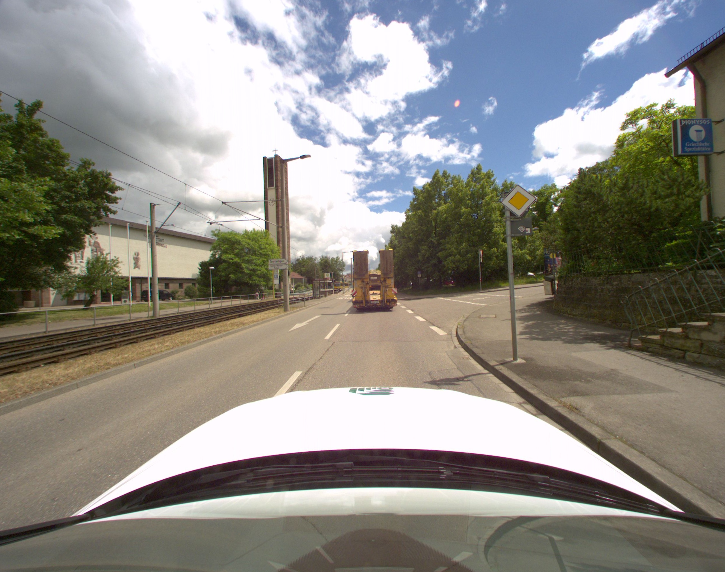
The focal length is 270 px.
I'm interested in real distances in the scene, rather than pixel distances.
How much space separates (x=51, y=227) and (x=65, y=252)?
167 inches

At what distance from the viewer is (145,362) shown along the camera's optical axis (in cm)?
546

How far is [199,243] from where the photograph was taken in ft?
221

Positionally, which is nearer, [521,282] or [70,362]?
[70,362]

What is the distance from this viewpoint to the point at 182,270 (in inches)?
2459

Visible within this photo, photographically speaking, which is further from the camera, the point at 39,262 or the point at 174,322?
the point at 39,262

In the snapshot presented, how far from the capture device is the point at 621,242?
7.08 m

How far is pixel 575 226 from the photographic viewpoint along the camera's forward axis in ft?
24.8

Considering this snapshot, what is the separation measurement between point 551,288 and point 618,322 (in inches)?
210

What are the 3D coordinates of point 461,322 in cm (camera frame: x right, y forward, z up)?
(317, 914, -128)

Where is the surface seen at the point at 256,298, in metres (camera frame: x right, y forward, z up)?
(-15.70, 38.27, -1.94)

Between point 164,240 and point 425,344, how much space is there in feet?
228

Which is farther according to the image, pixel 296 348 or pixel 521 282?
pixel 521 282

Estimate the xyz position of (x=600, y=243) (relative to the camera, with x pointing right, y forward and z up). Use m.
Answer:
(6.20, 7.23, 1.06)

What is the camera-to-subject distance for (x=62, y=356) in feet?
22.1

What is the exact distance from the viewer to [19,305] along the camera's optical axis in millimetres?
15650

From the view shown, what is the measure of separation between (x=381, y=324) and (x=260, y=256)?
3642 cm

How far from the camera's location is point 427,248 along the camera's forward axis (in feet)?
104

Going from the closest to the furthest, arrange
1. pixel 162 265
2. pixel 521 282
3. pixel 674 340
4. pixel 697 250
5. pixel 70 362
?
pixel 674 340, pixel 697 250, pixel 70 362, pixel 521 282, pixel 162 265

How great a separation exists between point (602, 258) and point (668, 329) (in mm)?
3913

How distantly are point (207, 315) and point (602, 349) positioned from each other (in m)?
20.0

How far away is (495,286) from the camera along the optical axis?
87.5ft

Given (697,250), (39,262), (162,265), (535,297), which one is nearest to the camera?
(697,250)
